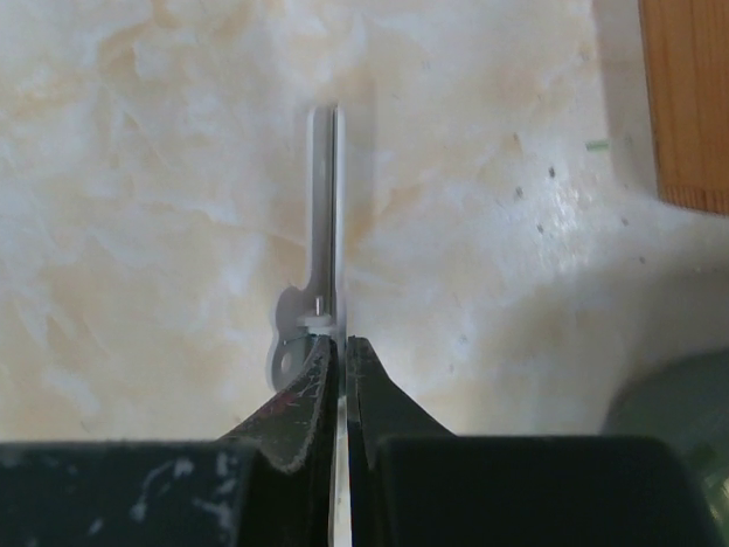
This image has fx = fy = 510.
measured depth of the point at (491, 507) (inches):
1.2
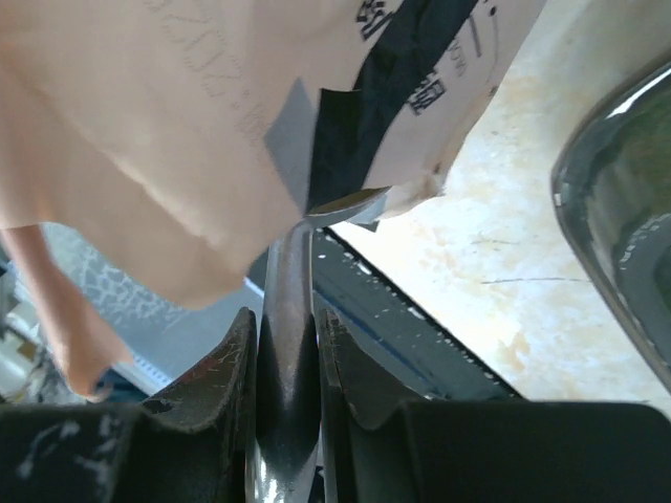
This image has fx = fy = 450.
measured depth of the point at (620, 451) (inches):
1.3
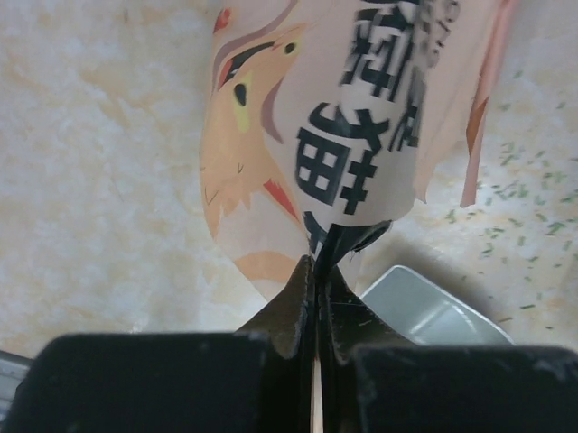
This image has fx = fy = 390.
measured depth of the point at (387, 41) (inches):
3.8
